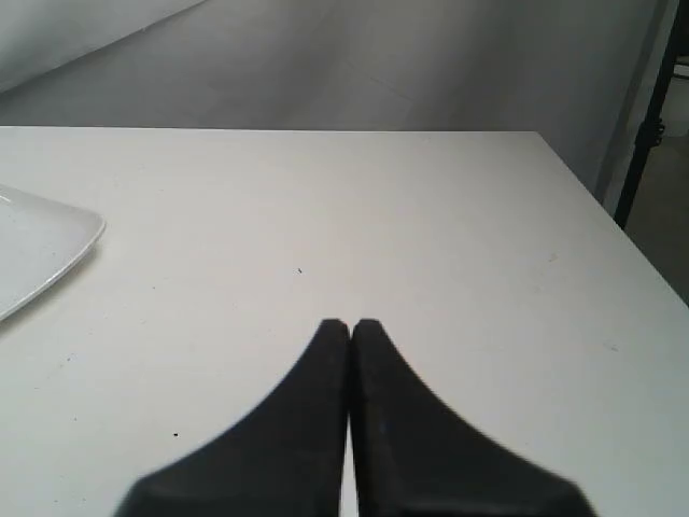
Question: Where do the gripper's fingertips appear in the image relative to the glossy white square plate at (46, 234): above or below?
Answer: below

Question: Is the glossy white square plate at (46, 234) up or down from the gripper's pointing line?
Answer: down

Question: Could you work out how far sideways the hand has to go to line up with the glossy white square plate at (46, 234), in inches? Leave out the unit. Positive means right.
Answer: -9.5

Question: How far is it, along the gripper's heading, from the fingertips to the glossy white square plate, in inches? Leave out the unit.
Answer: 12.4

